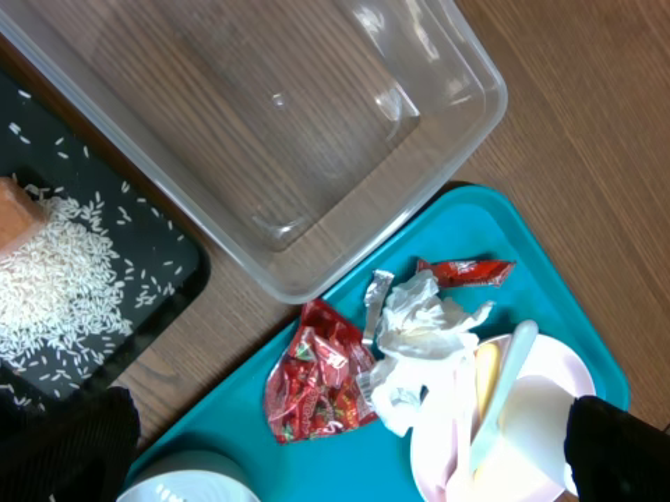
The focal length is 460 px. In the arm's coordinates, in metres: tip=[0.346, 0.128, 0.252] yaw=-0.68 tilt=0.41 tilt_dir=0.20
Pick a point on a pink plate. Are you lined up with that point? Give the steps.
Pink plate: pixel (517, 481)
Spot straight below the gripper: (270, 269)
Offset right in the picture: about 0.234 m
Offset up in the picture: about -0.225 m
Picture right, in the arm's axes = (cos(yaw), sin(yaw)) = (cos(-0.68), sin(-0.68)) = (0.778, -0.629)
Picture up, in the arm's axes = (-sin(yaw), cos(yaw)) = (0.629, 0.778)
Move = offset right * picture right + offset up * picture up = 0.234 * (0.778, -0.629) + (-0.225) * (0.629, 0.778) = (0.041, -0.322) m
Goal = tip + move = (0.346, 0.128) + (0.041, -0.322) = (0.387, -0.194) m
Length of the move = sqrt(0.041^2 + (-0.322)^2) = 0.325 m
Lined up (within 0.02 m)? 0.325 >= 0.02, so no
